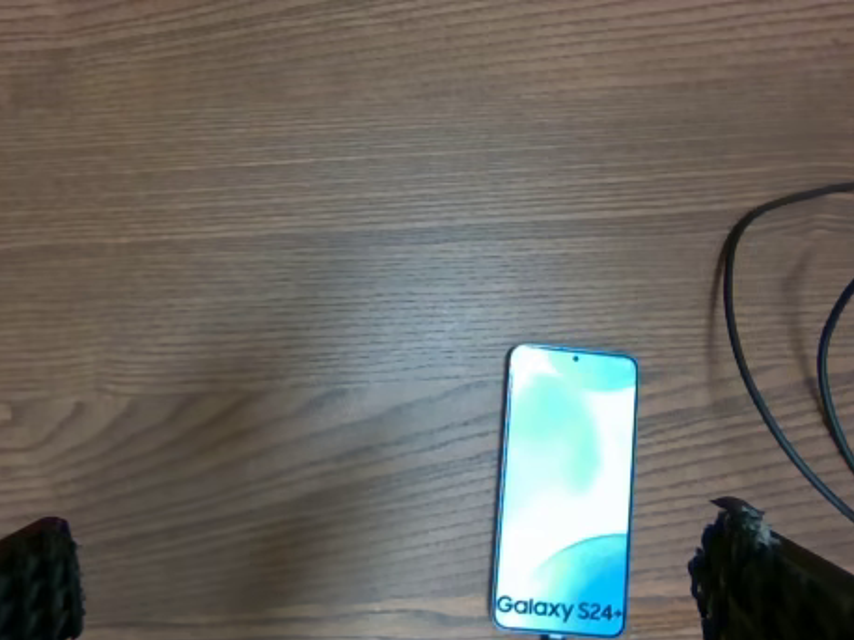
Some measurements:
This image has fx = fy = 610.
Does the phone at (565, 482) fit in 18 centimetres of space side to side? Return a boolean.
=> true
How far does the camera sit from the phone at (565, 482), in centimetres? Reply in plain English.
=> The distance between the lens and the phone at (565, 482) is 34.1 centimetres.
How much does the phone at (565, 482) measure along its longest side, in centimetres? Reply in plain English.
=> The estimated length of the phone at (565, 482) is 15.8 centimetres.
